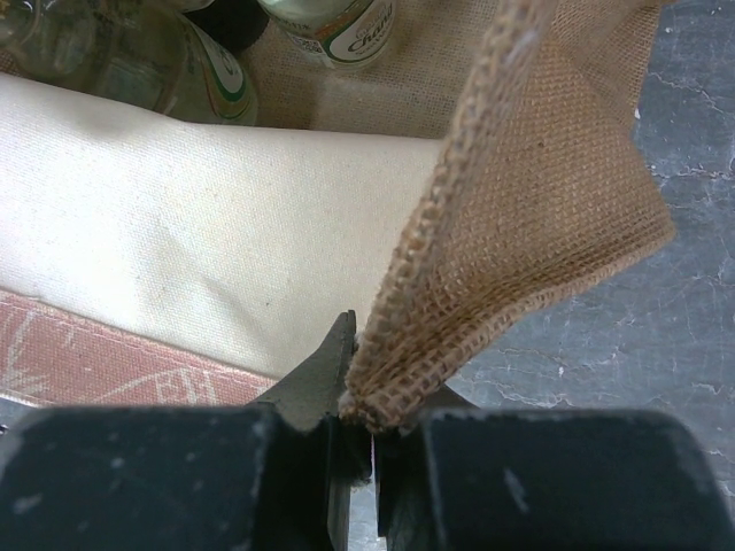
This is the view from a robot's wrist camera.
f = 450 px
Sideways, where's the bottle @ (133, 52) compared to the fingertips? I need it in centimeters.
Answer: Left: 9.0 centimeters
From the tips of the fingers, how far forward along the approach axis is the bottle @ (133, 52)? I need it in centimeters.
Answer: 9.9 centimeters
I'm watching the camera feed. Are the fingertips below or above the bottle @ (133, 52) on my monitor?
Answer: Below
